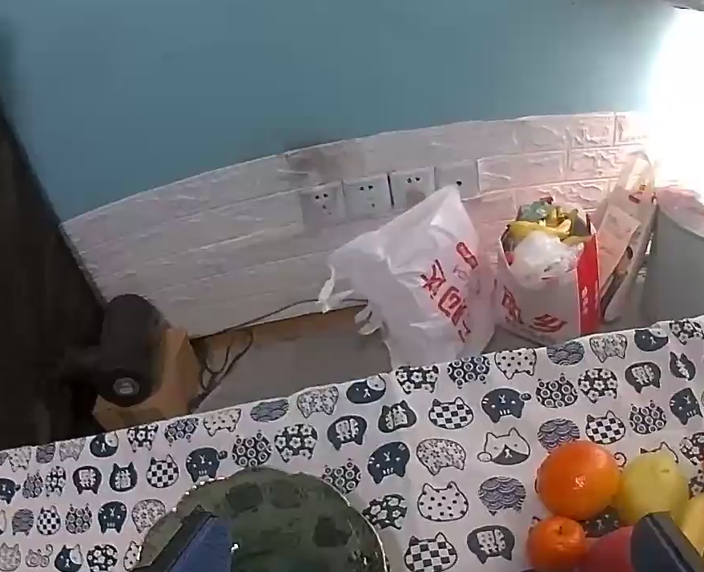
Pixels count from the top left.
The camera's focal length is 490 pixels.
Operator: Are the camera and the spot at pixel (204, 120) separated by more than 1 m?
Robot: No
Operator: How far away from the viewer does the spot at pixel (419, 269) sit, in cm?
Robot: 84.7 cm
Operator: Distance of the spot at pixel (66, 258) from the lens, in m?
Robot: 0.917 m
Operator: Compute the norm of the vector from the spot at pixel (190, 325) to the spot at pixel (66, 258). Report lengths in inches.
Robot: 13.3 in
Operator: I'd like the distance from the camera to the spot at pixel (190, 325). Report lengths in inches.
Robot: 43.6 in
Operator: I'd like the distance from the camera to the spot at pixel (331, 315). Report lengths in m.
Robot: 1.113 m
